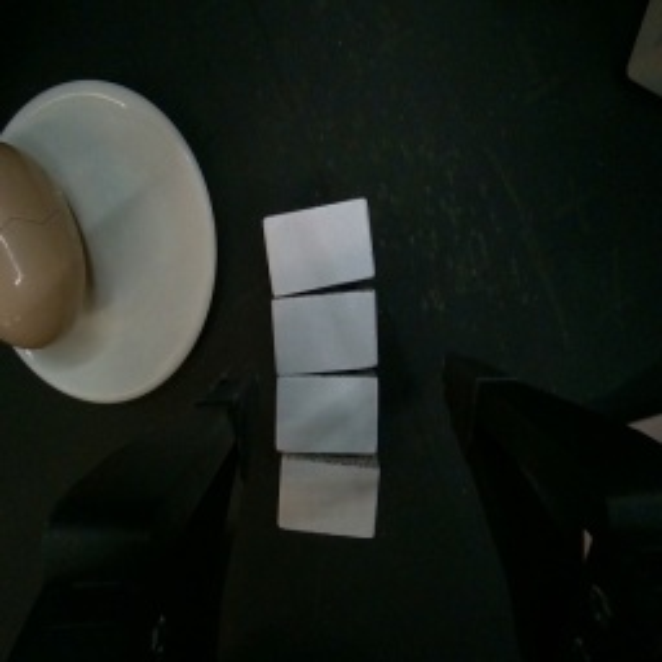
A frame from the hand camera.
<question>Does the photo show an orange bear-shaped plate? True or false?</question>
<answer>false</answer>
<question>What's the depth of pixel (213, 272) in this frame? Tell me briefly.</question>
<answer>Pixel (213, 272) has a depth from the camera of 18.6 cm.</answer>
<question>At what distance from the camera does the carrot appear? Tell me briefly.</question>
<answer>No carrot in view, so I can't say.</answer>
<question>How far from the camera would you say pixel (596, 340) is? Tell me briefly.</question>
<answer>In this image, the depth of pixel (596, 340) is roughly 19.5 cm.</answer>
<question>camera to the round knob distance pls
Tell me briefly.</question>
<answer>No round knob in view, so I can't say.</answer>
